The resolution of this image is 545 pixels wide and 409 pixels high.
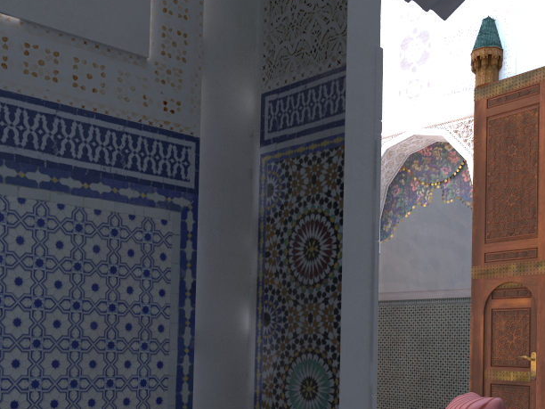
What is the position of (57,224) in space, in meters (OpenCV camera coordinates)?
(-0.31, 0.03, 1.14)

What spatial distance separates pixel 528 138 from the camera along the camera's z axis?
4.74 meters

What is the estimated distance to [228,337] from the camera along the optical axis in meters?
1.34

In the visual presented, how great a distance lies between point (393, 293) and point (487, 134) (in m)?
3.64

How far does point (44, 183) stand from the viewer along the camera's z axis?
3.73 feet

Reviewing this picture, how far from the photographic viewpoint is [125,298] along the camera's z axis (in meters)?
1.20

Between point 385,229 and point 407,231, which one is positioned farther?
point 407,231

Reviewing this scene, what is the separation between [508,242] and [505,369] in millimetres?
758

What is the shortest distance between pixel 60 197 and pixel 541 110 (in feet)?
13.3

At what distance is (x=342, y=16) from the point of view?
1.32m

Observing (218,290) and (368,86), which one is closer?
(368,86)

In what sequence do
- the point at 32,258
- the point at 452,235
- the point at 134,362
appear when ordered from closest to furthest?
the point at 32,258, the point at 134,362, the point at 452,235

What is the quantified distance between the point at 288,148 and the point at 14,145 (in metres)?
0.47

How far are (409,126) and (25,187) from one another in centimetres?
465

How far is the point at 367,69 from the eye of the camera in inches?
47.4

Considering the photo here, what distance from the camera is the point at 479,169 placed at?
4.99 metres

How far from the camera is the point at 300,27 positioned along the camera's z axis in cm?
139

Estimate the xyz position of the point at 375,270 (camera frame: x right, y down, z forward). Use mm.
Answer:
(153, 98, 1161)

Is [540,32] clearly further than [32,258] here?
Yes

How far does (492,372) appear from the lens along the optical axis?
4.67 m

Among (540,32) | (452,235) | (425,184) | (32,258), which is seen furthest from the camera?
(452,235)

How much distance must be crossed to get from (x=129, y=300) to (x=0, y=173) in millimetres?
269

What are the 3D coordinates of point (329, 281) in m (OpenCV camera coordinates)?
(0.09, 0.12, 1.25)
